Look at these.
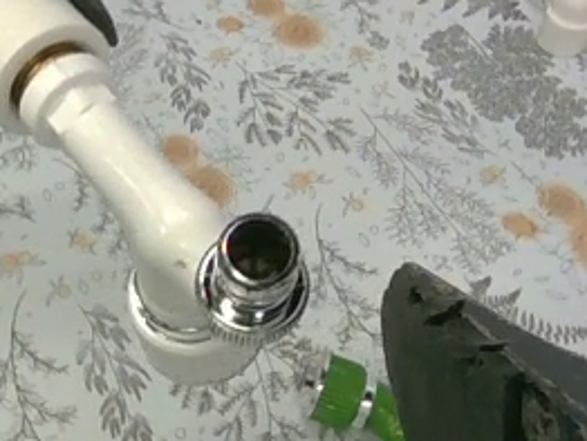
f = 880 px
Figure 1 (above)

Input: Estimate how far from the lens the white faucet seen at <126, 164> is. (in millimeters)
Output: 207 mm
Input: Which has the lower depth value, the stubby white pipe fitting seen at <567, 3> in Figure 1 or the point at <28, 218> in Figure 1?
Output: the point at <28, 218> in Figure 1
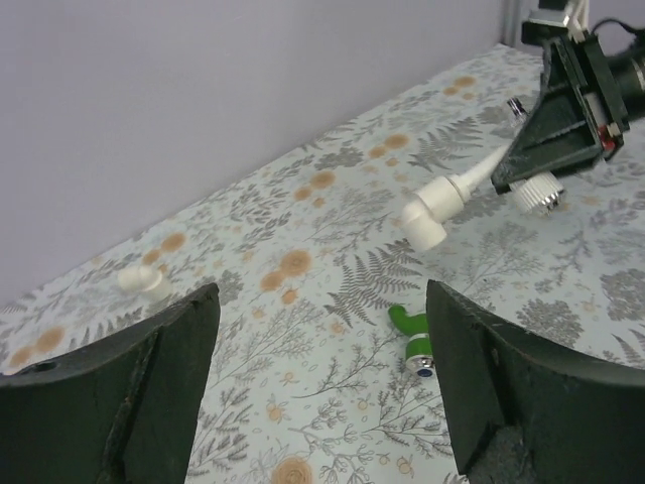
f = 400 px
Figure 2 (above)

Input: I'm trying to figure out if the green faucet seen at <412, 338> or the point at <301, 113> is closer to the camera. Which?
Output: the green faucet seen at <412, 338>
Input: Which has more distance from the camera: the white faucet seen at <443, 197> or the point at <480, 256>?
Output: the point at <480, 256>
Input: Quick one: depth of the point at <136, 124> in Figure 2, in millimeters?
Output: 568 mm
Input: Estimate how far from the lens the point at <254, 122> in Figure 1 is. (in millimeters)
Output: 637 mm
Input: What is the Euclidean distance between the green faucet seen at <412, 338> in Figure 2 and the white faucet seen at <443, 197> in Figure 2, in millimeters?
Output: 156 mm
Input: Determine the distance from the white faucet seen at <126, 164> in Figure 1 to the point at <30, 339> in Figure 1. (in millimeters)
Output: 334 mm
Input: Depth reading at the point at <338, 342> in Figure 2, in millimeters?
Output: 456 mm
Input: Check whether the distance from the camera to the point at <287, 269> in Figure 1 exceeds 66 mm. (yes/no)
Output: yes
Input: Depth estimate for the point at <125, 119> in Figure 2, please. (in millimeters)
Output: 557 mm
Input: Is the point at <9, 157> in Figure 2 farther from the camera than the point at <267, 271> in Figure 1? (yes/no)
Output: yes
